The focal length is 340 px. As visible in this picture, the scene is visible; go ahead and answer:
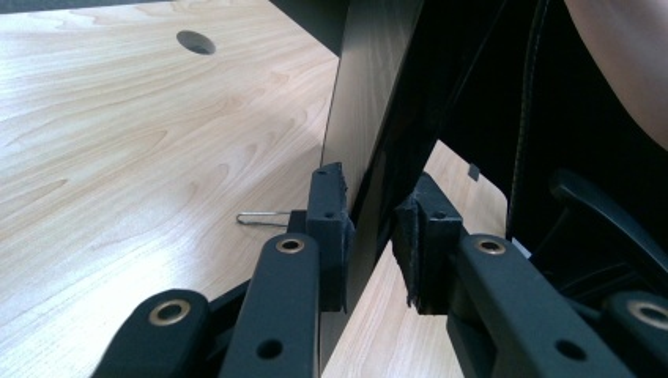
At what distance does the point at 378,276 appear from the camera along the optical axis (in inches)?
13.85

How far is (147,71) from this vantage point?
0.368 meters

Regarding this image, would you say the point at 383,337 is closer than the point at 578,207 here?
Yes

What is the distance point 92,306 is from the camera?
8.54 inches

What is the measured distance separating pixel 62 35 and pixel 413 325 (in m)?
0.454

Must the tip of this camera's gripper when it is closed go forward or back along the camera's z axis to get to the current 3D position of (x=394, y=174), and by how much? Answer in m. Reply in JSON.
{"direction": "back", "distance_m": 0.029}

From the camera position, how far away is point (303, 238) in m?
0.078

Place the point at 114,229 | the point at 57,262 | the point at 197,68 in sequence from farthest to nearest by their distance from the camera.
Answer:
the point at 197,68
the point at 114,229
the point at 57,262

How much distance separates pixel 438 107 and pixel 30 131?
1.068ft

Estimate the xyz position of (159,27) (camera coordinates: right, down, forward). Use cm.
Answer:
(-21.8, -20.3, 42.7)

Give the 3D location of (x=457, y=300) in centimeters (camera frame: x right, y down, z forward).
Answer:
(2.8, 2.5, 7.7)

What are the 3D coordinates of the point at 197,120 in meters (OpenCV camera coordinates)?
(-0.144, -0.073, 0.361)

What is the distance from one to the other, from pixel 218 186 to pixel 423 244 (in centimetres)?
27.4

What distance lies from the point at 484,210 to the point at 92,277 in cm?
51.5

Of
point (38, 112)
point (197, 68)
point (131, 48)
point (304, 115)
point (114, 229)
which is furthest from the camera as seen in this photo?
point (304, 115)

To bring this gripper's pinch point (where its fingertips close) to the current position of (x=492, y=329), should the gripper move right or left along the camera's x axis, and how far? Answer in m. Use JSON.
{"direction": "right", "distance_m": 0.017}

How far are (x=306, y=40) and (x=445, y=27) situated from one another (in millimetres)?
596

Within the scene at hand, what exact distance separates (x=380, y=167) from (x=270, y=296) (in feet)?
0.130

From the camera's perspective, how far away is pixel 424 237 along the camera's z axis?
8.0cm

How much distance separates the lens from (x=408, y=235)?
8.5 centimetres

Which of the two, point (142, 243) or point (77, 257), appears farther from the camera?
point (142, 243)

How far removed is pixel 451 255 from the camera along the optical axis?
8.0 centimetres

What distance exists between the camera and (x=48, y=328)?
20.0 centimetres

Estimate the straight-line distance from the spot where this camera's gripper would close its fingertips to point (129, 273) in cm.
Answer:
20.8

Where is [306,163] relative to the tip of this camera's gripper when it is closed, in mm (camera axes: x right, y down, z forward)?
(-42, -33, 293)

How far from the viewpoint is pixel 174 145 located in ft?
1.069

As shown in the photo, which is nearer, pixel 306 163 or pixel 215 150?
pixel 215 150
